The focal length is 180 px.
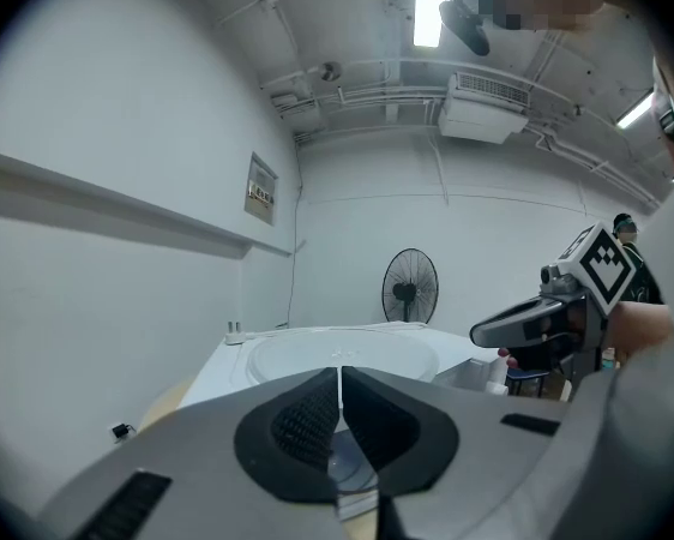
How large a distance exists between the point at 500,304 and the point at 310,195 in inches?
100.60

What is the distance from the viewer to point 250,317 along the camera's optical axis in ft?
4.579

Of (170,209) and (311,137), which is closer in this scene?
(170,209)

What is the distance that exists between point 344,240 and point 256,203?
985mm

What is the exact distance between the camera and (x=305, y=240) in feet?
6.774

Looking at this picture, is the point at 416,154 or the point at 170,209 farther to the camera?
the point at 416,154

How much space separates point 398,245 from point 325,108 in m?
1.772

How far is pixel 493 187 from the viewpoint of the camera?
1.679 meters

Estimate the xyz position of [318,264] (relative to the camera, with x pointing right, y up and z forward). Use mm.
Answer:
(-206, 60, 1999)

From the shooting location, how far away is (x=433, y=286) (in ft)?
4.952

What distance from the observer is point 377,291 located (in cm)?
185.1

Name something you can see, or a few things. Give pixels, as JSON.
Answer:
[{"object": "plate", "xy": [308, 352]}]

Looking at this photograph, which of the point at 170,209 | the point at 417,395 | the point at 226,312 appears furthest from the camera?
the point at 226,312

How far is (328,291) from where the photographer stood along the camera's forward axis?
1943mm

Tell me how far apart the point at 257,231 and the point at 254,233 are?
0.038m

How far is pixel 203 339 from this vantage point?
987 millimetres

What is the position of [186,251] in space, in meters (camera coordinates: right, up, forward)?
(-0.910, 0.120, 0.907)

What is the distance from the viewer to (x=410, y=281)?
157.5 centimetres
